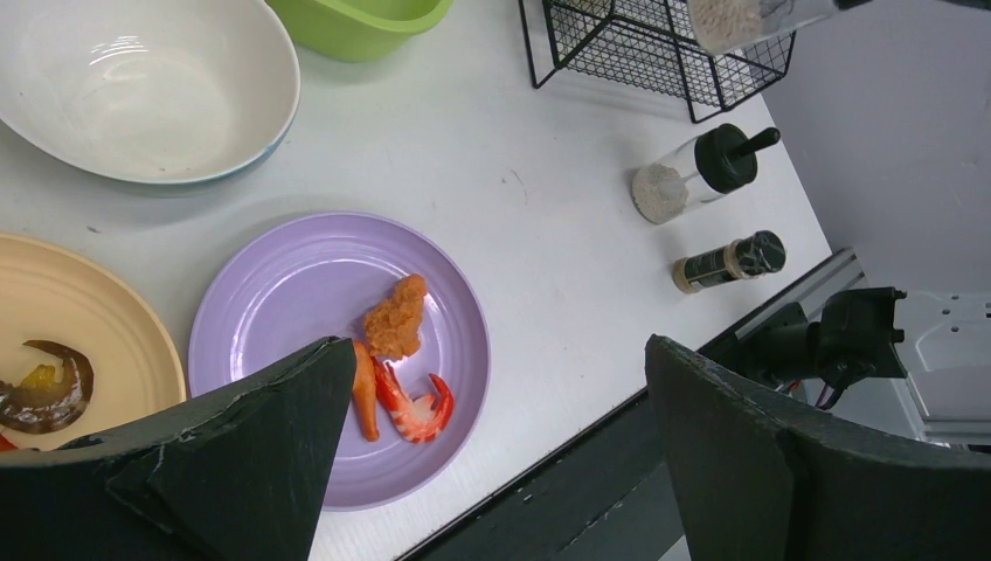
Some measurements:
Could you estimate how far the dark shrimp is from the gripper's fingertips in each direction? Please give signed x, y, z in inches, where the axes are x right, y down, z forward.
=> [-9.5, 1.8, 4.4]
